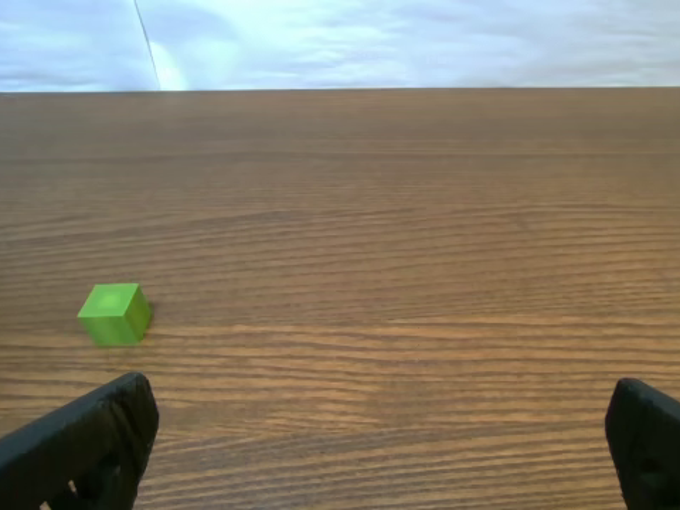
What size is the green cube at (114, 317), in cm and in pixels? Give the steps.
Actual size ≈ 3.7 cm
Edge pixels: (113, 283), (116, 344)
Size in pixels = √((116 − 113)² + (344 − 283)²) = 61 px
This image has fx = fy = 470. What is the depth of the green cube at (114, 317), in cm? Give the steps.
Depth = focal length × actual size / size in pixels = 470 × 3.7 / 61 = 28.5 cm
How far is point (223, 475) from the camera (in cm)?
21.9
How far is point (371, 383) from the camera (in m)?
0.258
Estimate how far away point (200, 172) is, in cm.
42.8
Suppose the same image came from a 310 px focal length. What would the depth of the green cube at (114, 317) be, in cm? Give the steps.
Depth = focal length × actual size / size in pixels = 310 × 3.7 / 61 = 18.8 cm
